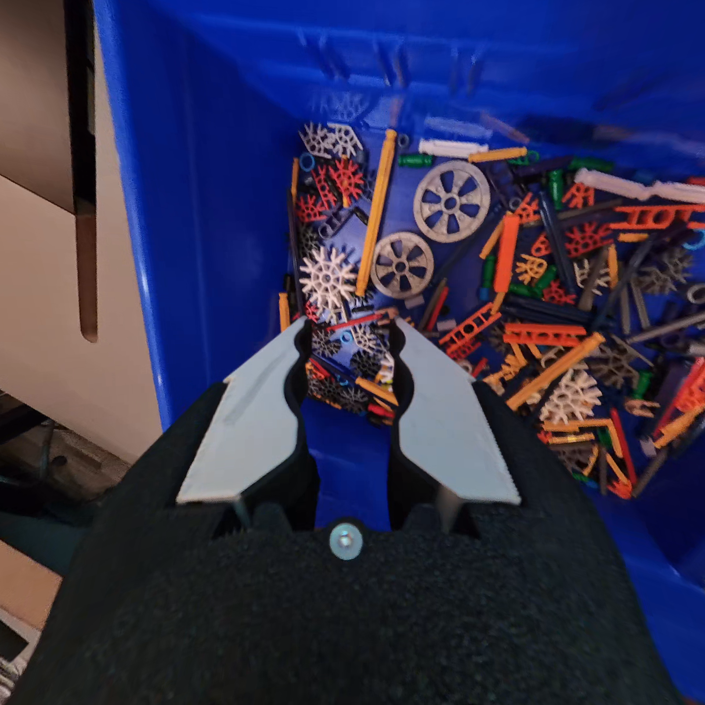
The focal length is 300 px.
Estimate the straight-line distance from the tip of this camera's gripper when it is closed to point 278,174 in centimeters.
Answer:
9.1

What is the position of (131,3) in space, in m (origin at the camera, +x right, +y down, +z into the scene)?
(-0.060, -0.095, 0.080)

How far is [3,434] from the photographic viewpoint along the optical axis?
54.9 centimetres

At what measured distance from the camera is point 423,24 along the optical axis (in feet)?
0.26

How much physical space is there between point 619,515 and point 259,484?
24.1cm

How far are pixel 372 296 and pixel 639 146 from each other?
134mm

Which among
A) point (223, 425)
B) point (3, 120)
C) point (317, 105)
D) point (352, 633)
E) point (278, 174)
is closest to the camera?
point (352, 633)

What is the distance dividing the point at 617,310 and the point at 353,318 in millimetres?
150

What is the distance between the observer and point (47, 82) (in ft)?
0.64

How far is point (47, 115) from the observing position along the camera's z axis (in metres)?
0.20

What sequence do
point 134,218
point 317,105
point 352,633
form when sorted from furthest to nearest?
1. point 317,105
2. point 134,218
3. point 352,633

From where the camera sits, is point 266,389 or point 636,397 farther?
point 636,397

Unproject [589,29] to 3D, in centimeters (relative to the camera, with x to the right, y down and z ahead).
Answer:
(5.8, -7.9, 7.2)

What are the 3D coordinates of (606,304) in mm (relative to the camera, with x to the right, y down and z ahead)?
(134, -25, 157)

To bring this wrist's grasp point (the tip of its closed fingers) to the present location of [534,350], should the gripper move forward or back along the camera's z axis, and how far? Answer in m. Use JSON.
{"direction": "forward", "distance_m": 0.022}

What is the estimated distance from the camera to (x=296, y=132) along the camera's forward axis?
0.16m

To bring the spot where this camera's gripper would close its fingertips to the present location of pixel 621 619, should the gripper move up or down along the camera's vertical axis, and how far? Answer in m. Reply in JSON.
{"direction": "down", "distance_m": 0.057}

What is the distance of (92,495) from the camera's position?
5.549 ft

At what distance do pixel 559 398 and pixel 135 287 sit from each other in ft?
1.06

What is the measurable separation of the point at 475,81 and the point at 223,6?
3.19 inches

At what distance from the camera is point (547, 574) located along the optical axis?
0.05 meters

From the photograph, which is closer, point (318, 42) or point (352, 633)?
point (352, 633)

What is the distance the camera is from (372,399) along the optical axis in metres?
0.22

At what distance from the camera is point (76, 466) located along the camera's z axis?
1775 mm

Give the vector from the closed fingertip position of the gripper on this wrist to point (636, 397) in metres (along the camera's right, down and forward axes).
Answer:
(0.166, 0.042, 0.021)

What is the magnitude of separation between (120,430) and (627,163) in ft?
1.54

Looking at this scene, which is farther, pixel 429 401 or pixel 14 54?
pixel 14 54
